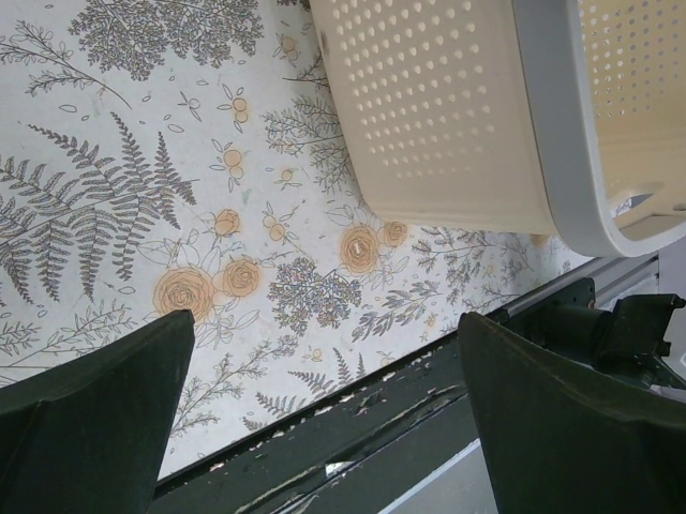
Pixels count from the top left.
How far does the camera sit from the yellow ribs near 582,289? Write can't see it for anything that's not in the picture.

can't see it

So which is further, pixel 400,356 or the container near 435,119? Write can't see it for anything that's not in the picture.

Pixel 400,356 is deeper.

